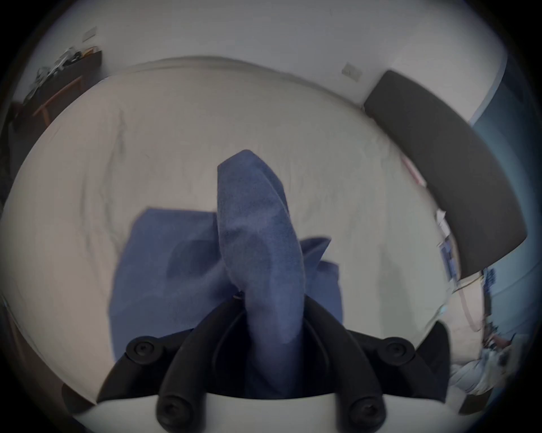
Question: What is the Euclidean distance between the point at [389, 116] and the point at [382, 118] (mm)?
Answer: 62

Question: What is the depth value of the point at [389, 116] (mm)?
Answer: 786

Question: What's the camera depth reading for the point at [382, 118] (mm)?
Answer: 843

